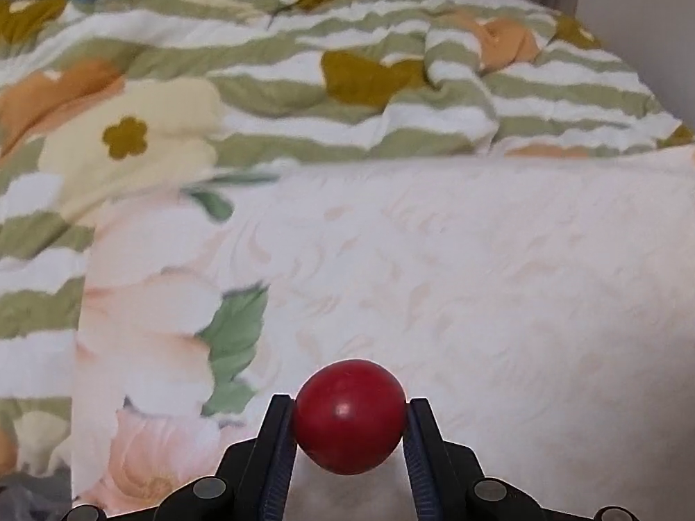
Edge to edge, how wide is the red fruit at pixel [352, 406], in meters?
0.032
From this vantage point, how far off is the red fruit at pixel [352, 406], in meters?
0.108
